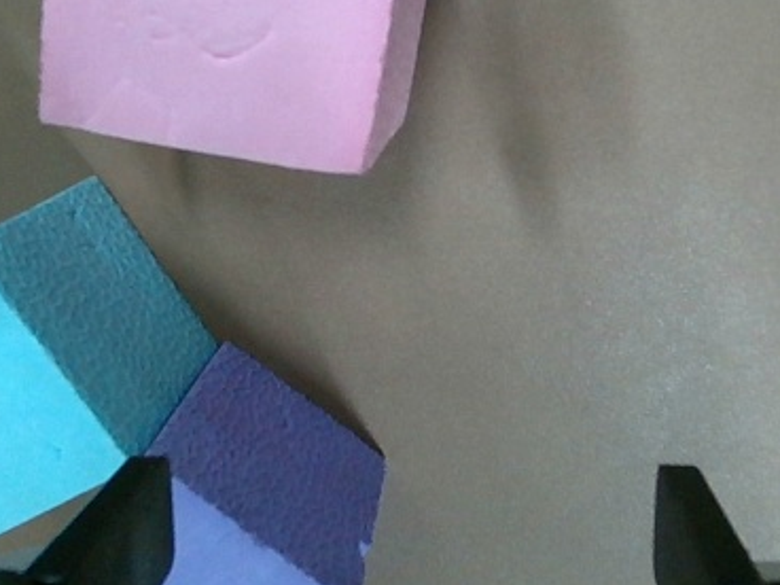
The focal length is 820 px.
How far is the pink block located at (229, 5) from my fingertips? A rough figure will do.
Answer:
approx. 10 centimetres
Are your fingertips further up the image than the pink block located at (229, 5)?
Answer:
no
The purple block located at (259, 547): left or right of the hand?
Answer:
left
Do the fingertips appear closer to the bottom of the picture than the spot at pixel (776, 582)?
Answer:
no
